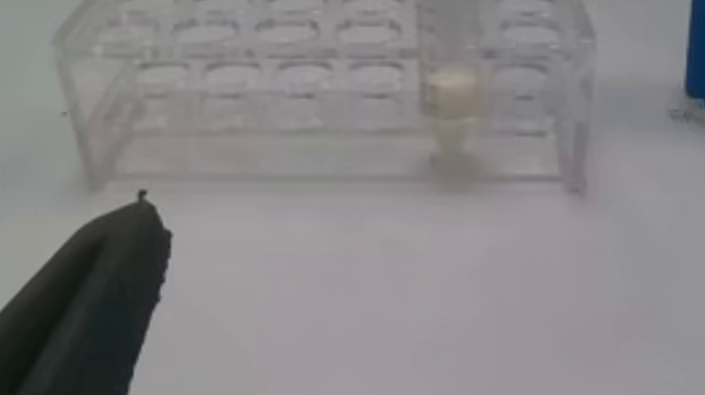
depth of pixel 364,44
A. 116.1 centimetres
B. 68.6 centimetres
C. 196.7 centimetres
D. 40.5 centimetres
D. 40.5 centimetres
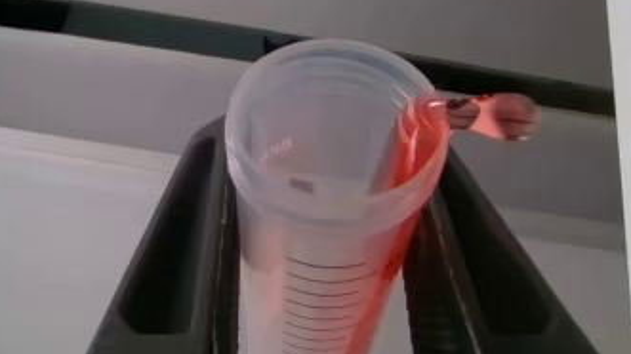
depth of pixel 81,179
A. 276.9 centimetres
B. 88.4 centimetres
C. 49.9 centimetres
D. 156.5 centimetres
B. 88.4 centimetres
